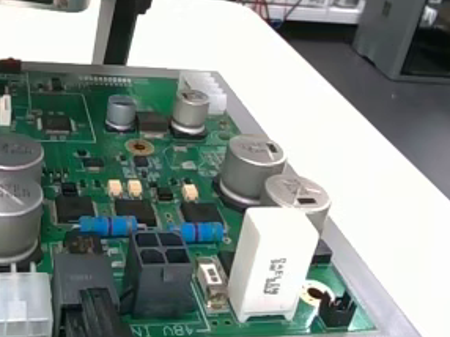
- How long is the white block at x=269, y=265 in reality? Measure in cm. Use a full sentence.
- The longest visible dimension of the white block at x=269, y=265 is 2.6 cm.
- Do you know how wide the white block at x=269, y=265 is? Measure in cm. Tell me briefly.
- The white block at x=269, y=265 has a width of 1.6 cm.
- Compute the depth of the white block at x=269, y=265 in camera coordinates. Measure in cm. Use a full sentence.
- The picture puts the white block at x=269, y=265 at a depth of 13.6 cm.
